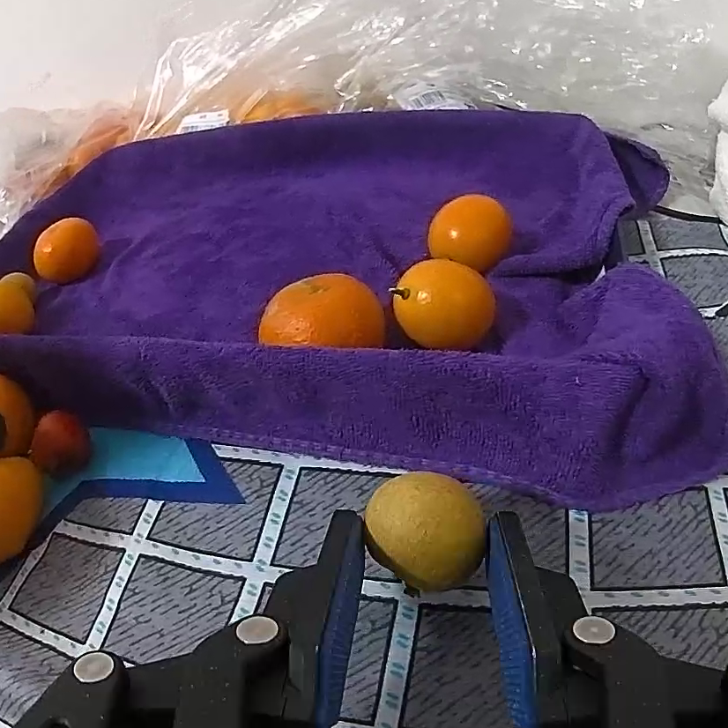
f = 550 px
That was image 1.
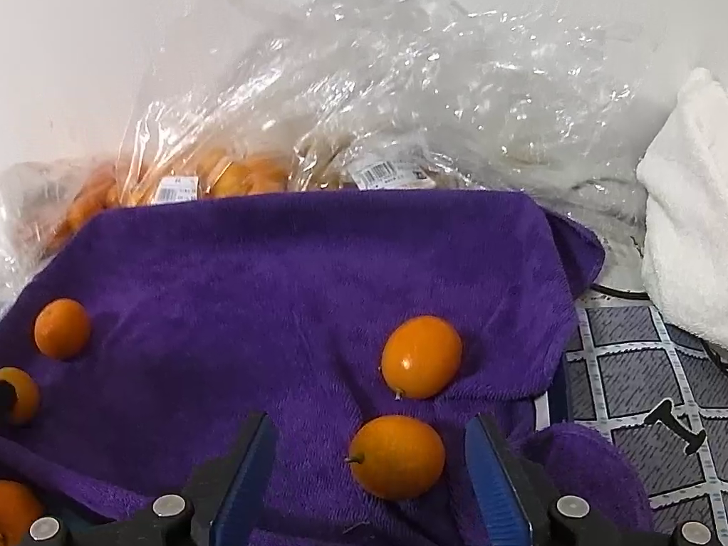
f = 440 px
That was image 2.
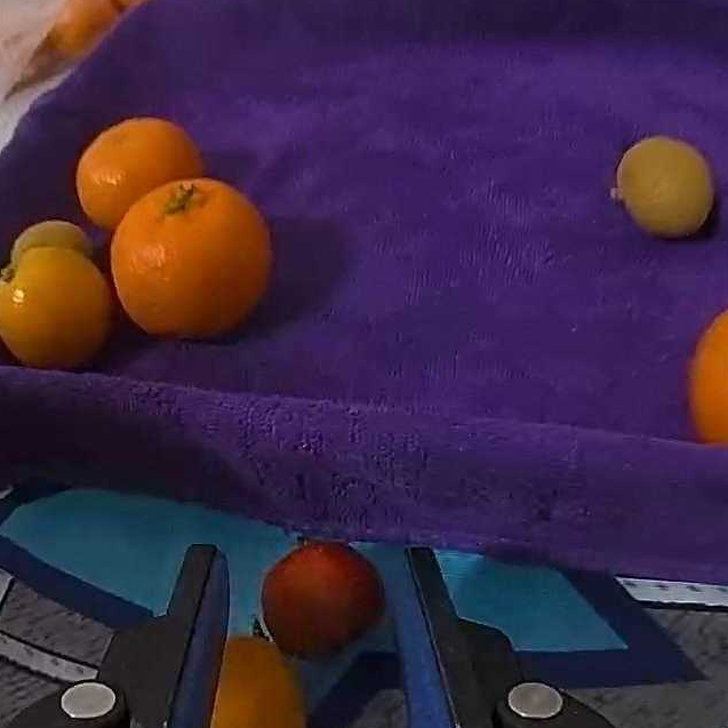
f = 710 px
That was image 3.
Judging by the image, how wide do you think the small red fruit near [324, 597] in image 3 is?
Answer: I'd say 0.024 m.
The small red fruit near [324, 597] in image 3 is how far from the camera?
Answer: Close to 0.125 m.
